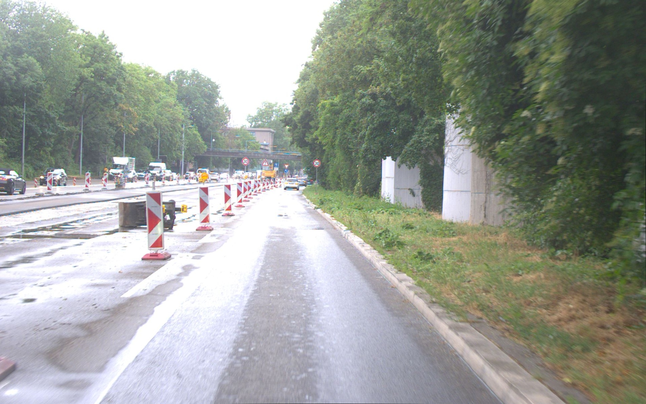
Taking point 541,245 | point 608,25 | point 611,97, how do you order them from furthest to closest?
point 541,245
point 611,97
point 608,25

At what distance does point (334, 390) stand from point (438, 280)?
21.9ft

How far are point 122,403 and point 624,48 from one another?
168 inches

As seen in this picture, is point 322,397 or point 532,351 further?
point 532,351

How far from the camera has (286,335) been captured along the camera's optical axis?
11.0 metres

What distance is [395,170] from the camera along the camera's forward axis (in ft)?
190

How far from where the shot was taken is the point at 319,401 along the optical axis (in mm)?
7950

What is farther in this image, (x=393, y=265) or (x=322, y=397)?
(x=393, y=265)

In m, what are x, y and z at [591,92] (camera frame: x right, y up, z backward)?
(1.96, 0.76, -8.35)

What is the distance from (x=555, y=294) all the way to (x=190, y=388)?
5734 mm

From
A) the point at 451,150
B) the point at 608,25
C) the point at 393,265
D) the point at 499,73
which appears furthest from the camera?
the point at 451,150

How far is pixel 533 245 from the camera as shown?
24.4 meters

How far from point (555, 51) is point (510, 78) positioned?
2856mm

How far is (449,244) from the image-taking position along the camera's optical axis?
23.6 meters

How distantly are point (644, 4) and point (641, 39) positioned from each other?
30 cm

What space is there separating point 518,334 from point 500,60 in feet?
8.27

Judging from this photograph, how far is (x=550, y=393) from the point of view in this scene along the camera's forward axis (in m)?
7.49

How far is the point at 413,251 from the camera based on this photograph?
2152 cm

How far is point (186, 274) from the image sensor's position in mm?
17816

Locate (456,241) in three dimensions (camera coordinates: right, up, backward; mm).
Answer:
(2917, -929, -24819)

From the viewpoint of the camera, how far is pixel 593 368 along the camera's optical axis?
852 centimetres

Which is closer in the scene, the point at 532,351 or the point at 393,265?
the point at 532,351

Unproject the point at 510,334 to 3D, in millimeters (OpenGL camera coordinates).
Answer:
(1734, -1238, -10546)
